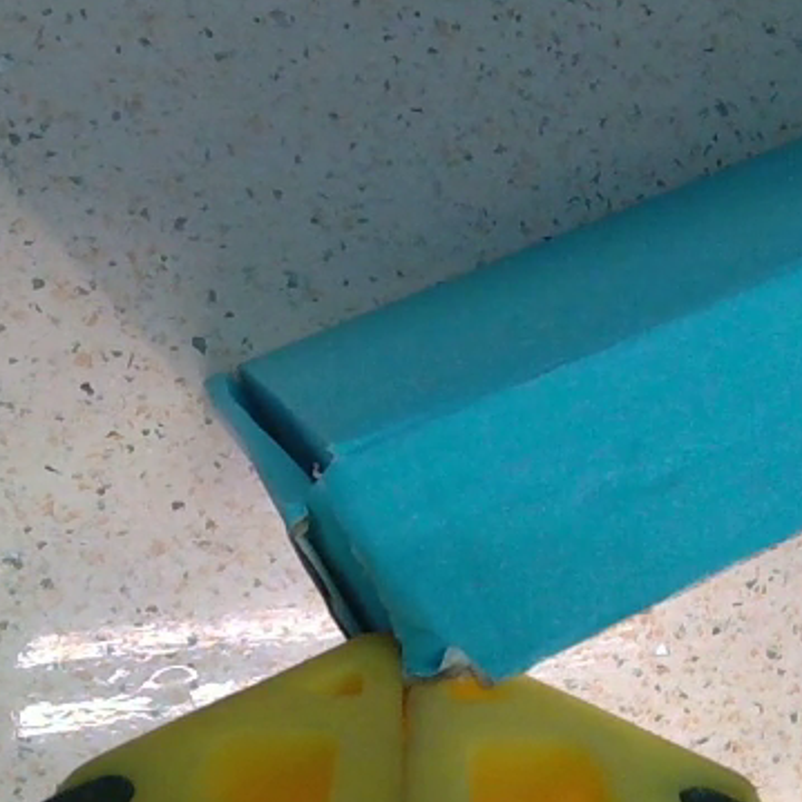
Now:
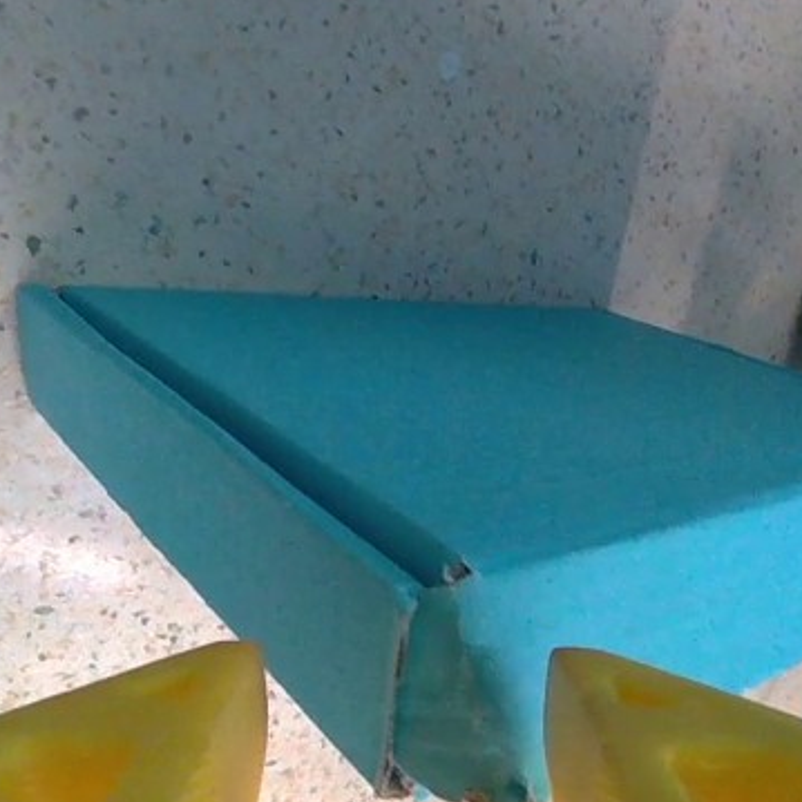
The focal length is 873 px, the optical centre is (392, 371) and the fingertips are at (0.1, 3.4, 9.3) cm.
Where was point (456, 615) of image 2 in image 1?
[331, 506]
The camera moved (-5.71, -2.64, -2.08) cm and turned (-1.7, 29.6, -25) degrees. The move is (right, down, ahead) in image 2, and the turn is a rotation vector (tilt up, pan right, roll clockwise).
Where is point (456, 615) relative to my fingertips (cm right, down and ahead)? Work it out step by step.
Match in image 1: (331, 506)
Lens distortion: small
With the camera's turn undone = (331, 506) rotated by (1.7, -29.6, 25) degrees = (-232, 346)
Disparity in x = -232 - 456 = -688 px
Pixels from centre = -232 - 392 = -624 px
Depth = (focal length * move right - pixels from centre * move ahead) / disparity = (873 * (-5.71) - (-624) * (-2.08)) / (-688) = (-4984.83 - 1297.92) / (-688) = -6282.75 / (-688) = 9.1 cm
Right of the camera = (x - centre x) * depth / focal length = (456 - 392) * 9.1 / 873 = 0.7 cm
Down from the camera = (y - centre y) * depth / focal length = (615 - 371) * 9.1 / 873 = 2.5 cm
Offset = (right, down, depth) - fingertips = (0.7, 2.5, 9.1) - (0.1, 3.4, 9.3) = (0.6, -0.9, -0.2) cm
Between the fingers? yes
